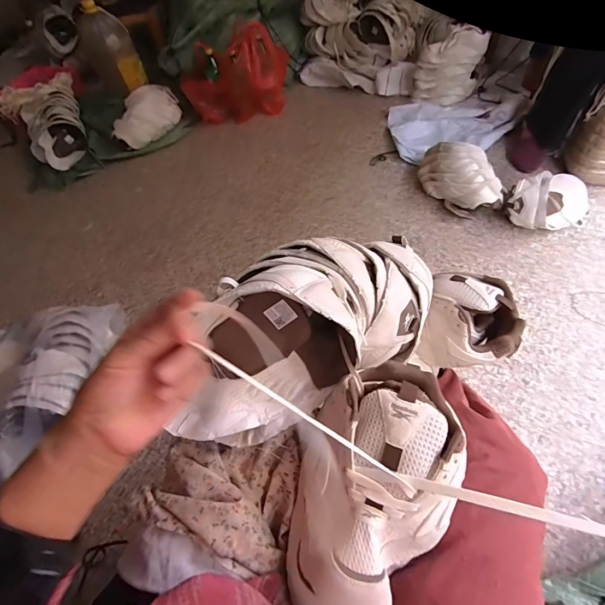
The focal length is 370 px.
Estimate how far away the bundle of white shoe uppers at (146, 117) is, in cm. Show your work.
Endpoints: (115, 137), (173, 94)
Physical size ≈ 28.6 cm
Size in the image = √((173 − 115)² + (137 − 94)²) = 72 px
Distance from the camera = focal length × physical size / size in the image = 370 × 28.6 / 72 = 147.0 cm
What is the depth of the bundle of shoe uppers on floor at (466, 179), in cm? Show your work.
Endpoints: (418, 179), (500, 179)
Physical size ≈ 24.3 cm
Size in the image = 500 − 418 = 82 px
Distance from the camera = focal length × physical size / size in the image = 370 × 24.3 / 82 = 109.6 cm
